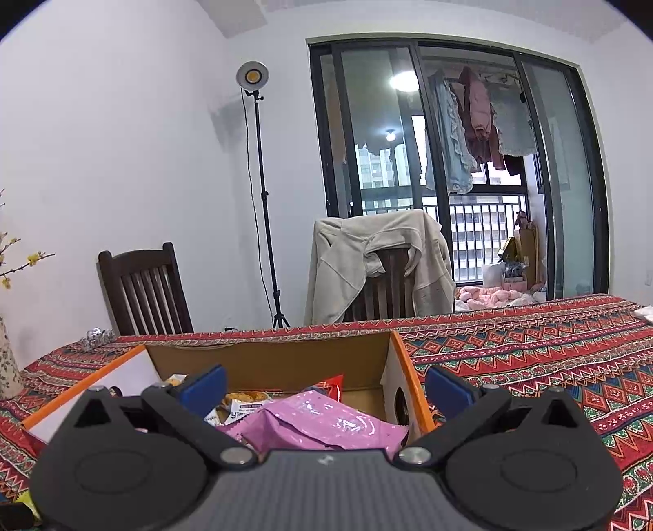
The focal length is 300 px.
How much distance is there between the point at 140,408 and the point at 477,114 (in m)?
2.810

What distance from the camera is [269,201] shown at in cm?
168.9

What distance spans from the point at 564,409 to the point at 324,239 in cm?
107.5

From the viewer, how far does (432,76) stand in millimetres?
2001

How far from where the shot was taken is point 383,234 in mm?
1061

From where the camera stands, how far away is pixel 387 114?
1.766 m

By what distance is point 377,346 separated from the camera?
0.322m

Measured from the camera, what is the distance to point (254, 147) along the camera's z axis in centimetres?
157.1

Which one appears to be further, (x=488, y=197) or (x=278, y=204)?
(x=488, y=197)

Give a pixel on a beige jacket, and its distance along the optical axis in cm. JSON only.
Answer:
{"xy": [375, 263], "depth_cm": 108.0}

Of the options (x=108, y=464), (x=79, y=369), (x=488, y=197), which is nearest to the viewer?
(x=108, y=464)

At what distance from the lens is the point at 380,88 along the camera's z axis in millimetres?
1710

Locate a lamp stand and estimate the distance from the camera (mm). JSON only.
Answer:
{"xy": [266, 212], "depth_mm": 1622}

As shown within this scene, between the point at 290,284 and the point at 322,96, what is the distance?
128.9 cm

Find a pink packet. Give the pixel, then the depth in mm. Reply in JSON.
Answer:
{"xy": [322, 425], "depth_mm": 158}

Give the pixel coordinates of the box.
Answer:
(402,384)

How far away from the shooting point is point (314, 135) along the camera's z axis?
5.645 feet

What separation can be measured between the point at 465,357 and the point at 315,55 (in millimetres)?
2213

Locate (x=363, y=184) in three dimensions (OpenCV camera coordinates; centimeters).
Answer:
(24.0, -72.7, 190.4)

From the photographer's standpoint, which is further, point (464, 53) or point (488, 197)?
point (488, 197)

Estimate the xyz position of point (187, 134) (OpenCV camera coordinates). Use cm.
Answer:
(-69.3, -79.7, 124.5)
